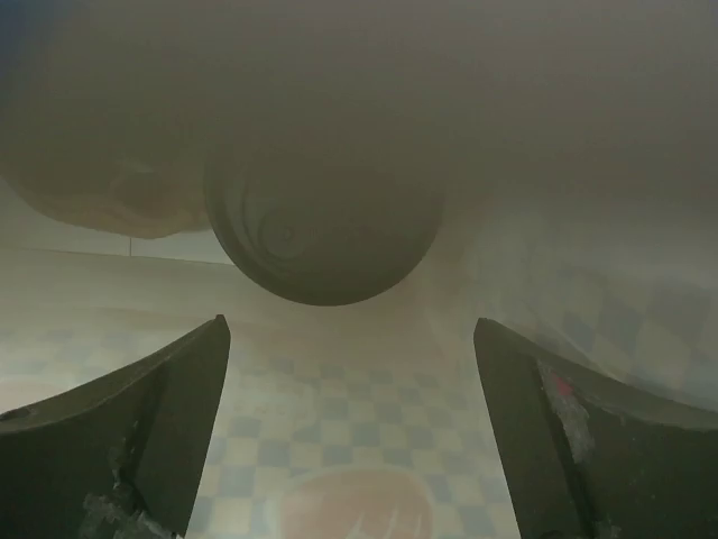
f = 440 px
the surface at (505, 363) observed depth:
0.121 m.
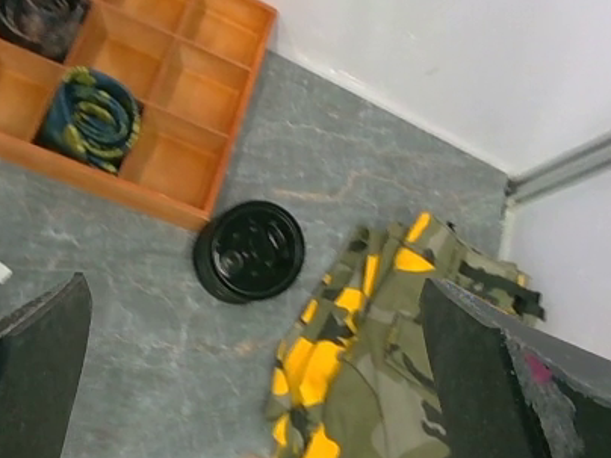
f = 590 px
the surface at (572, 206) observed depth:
0.726 m.
